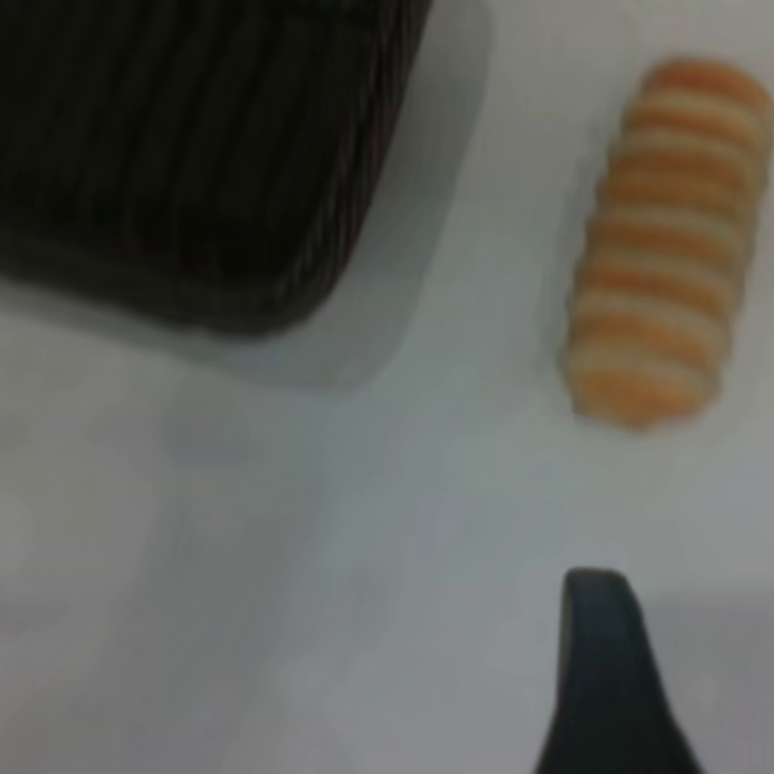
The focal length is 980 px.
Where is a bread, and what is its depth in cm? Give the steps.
Location: (674, 242)
Edges: (624, 427), (713, 60)
Apparent size = √((713 - 624)² + (427 - 60)²) = 378 px
Actual size ≈ 14.9 cm
Distance = focal length × actual size / apparent size = 980 × 14.9 / 378 = 38.6 cm
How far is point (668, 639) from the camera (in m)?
0.38
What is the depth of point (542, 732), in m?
0.38
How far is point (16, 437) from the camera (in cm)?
44.5
